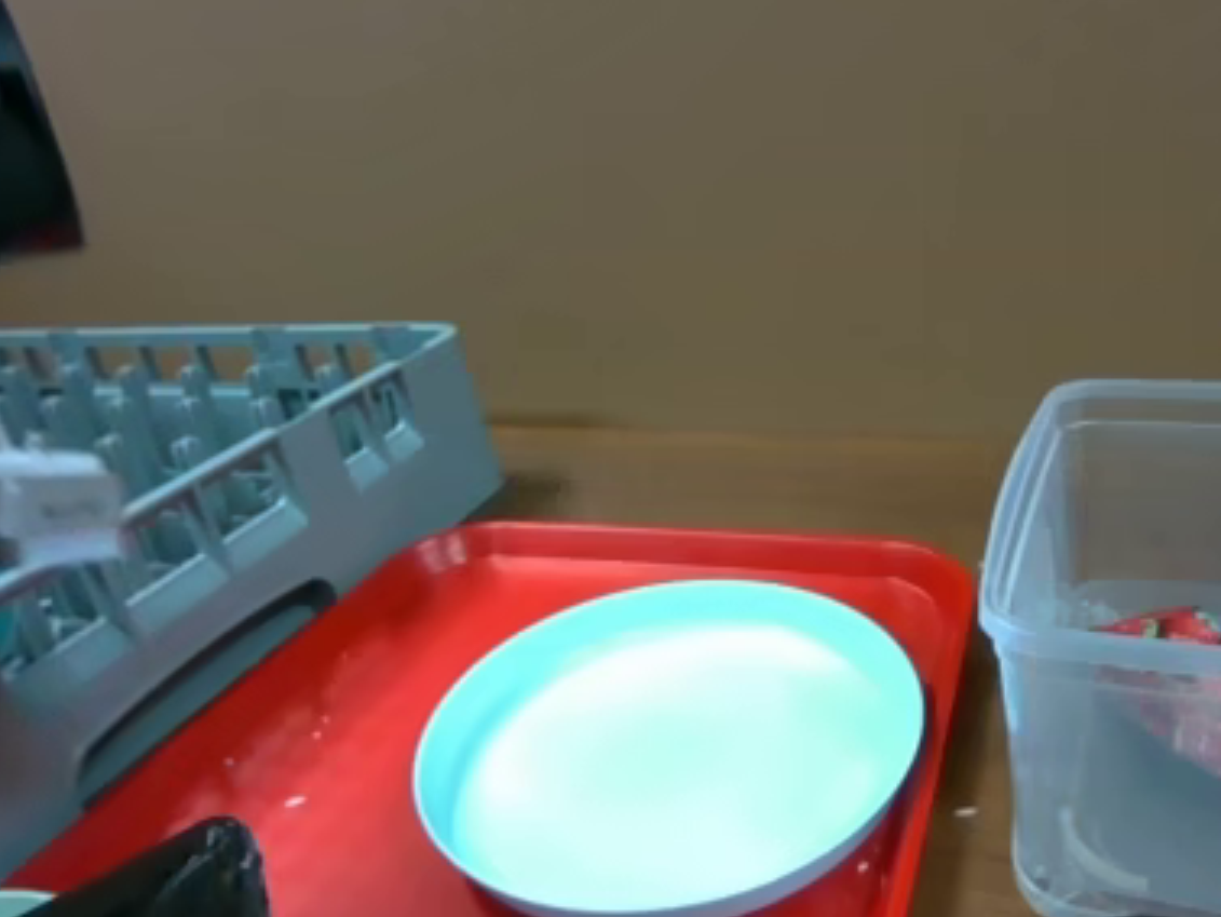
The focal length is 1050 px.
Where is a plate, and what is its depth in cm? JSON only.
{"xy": [665, 750], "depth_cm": 39.5}
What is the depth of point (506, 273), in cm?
69.1
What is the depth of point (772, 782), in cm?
37.3
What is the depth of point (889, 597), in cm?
47.7
